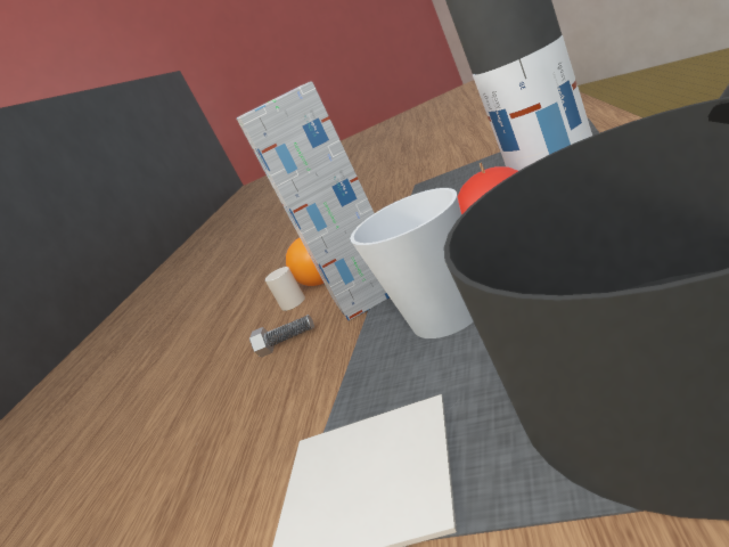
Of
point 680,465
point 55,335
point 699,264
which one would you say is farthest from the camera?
point 55,335

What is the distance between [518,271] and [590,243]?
5.8 cm

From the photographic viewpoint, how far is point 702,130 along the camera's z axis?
32.4cm

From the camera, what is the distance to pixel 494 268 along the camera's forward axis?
34.5 centimetres

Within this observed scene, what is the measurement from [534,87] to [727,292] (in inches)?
14.75

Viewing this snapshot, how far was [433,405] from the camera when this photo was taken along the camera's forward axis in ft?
1.21

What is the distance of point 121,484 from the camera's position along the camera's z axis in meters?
0.47

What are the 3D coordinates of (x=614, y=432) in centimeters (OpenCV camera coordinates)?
(10.2, 6.5, 22.7)

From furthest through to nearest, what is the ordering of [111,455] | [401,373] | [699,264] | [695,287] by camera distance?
[111,455] → [401,373] → [699,264] → [695,287]

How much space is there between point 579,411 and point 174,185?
1385mm

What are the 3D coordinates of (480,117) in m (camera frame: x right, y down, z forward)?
(0.239, -0.321, 1.143)

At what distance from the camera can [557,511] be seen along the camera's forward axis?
263mm

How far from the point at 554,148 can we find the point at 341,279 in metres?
0.24

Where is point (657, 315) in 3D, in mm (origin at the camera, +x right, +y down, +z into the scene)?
(100, 14, 188)

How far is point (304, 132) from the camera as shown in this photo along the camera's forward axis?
1.620 ft

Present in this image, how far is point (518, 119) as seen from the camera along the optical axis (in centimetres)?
52.4

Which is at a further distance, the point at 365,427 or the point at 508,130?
the point at 508,130

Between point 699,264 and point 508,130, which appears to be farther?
point 508,130

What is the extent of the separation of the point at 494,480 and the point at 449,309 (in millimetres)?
160

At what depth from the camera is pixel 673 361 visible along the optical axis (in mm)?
196

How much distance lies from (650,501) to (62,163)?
1.15 meters

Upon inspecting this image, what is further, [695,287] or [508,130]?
[508,130]

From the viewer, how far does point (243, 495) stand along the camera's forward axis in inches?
15.05
